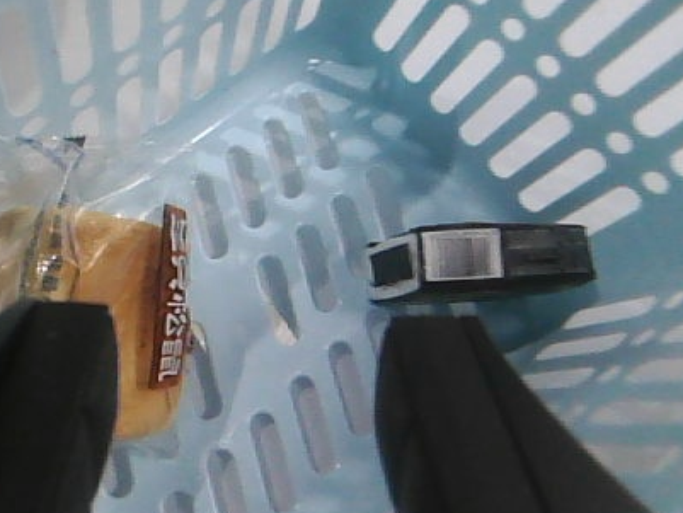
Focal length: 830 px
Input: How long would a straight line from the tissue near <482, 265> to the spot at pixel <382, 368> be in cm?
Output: 21.4 centimetres
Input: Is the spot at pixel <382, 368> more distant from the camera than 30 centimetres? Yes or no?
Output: no
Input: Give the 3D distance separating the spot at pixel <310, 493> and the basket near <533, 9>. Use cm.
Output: 20.1 centimetres
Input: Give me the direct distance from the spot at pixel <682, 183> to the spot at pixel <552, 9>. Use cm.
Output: 7.5 centimetres
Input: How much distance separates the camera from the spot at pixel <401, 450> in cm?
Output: 10.2 centimetres
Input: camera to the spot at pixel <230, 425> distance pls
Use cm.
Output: 33.6 centimetres
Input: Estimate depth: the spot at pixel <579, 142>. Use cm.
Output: 32.9 centimetres
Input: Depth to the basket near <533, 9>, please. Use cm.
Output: 30.2 centimetres
